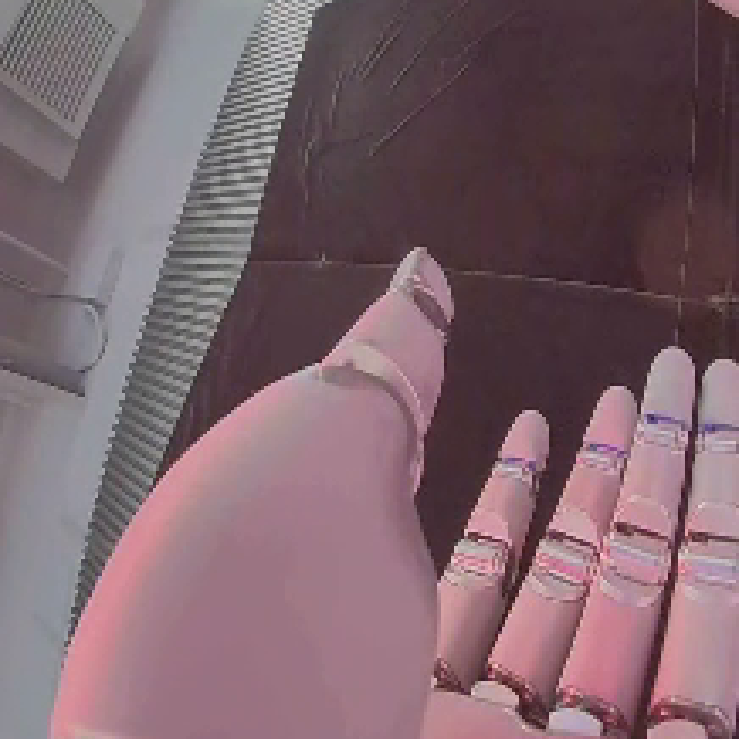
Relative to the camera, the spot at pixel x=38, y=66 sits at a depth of 1.68 m.
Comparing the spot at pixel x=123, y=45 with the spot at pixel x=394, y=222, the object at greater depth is the spot at pixel x=123, y=45.
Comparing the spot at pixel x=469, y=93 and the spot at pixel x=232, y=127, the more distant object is the spot at pixel x=232, y=127.
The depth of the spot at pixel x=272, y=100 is 1.53 m.
